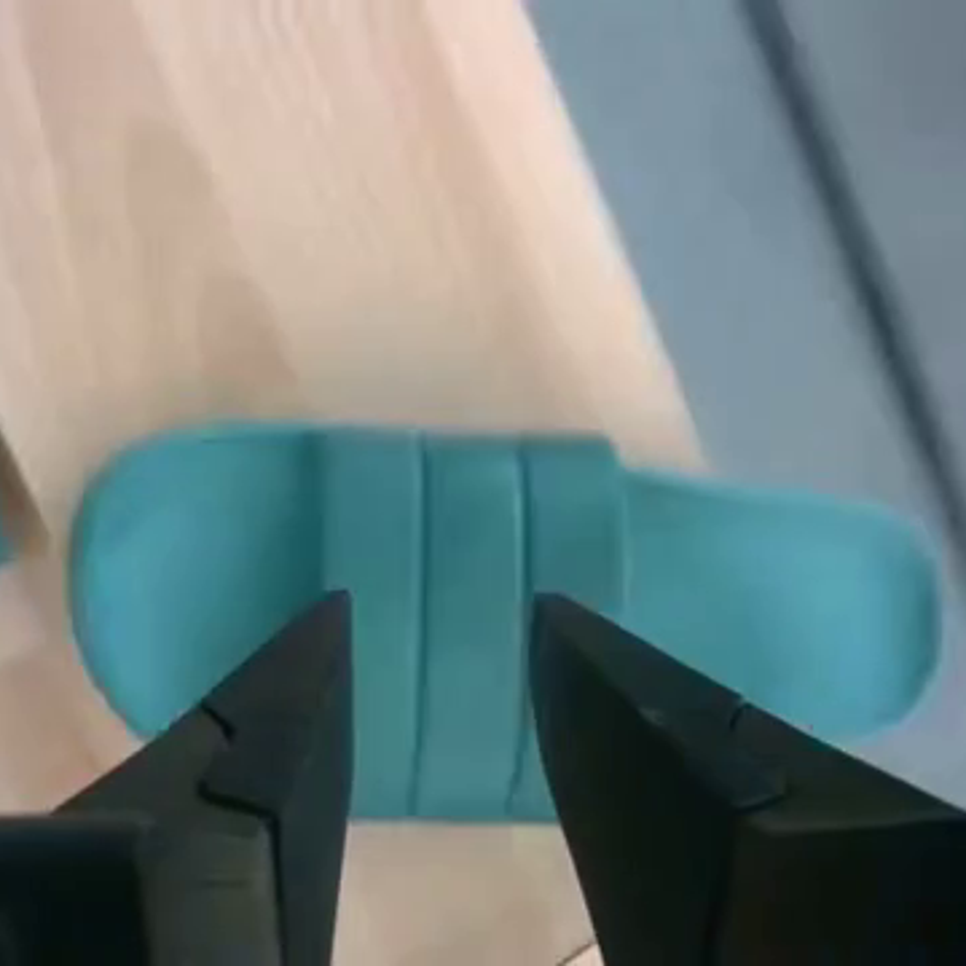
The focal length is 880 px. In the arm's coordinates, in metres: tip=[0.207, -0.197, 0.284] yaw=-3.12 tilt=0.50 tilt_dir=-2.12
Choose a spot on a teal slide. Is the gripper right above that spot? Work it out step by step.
Teal slide: pixel (242, 519)
Going straight down, the gripper lands at: (294, 574)
Error right in the picture ≈ -0.013 m
Error up in the picture ≈ 0.013 m
Picture right, in the arm's axes = (cos(yaw), sin(yaw)) = (cos(-3.12), sin(-3.12)) = (-1.000, -0.022)
Picture up, in the arm's axes = (-sin(yaw), cos(yaw)) = (0.022, -1.000)
Move = error right × picture right + error up × picture up = -0.013 × (-1.000, -0.022) + 0.013 × (0.022, -1.000) = (0.013, -0.013) m
Target = tip + move = (0.207, -0.197) + (0.013, -0.013) = (0.220, -0.210) m
Length of the move = √(0.013² + (-0.013)²) = 0.018 m
Lined up (within 0.02 m)? 0.018 < 0.02, so yes
